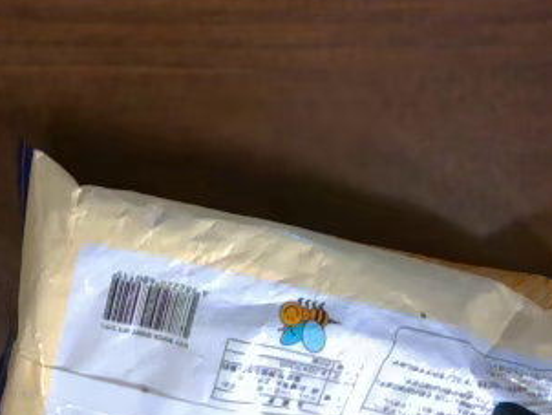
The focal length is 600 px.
width of the barcode at (148, 302): 0.014 m
distance camera to the barcode at (148, 302): 0.164 m
the barcode at (148, 302) overall length: 0.024 m
